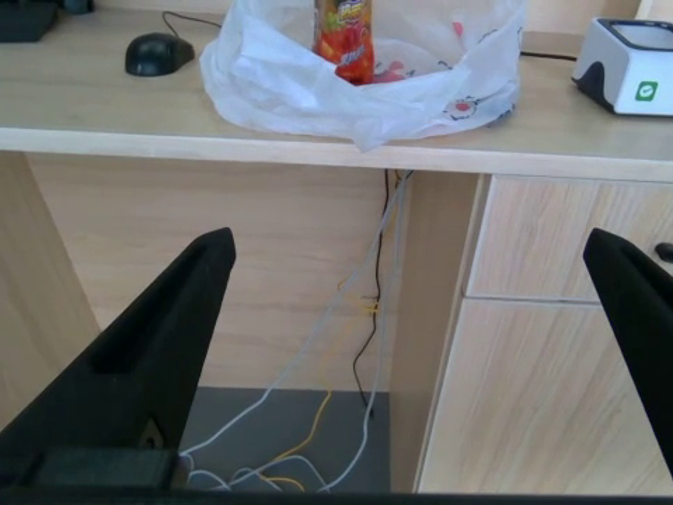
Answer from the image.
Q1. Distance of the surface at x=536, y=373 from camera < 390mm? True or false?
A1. false

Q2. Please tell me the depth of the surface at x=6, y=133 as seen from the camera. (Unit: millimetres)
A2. around 370mm

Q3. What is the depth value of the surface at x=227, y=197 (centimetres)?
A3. around 96cm

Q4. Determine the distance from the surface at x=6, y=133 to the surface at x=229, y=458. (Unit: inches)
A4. around 40in

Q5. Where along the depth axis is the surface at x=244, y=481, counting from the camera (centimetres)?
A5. around 114cm

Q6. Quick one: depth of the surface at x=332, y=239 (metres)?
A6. around 1.00m

